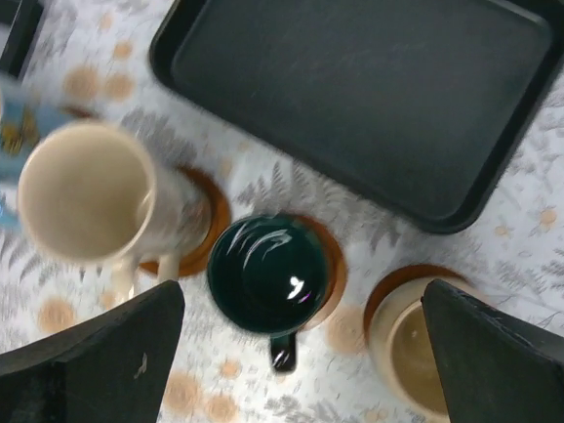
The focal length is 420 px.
- Which direction should a lid resting on the dark green cup at (268, 277) be shifted in the image to cover the beige cup at (113, 211) instead, right or left?
- Left
- Which of the image's two halves, left or right, should you print if you want the part of the black tray at (391, 87) out of the print?
- Left
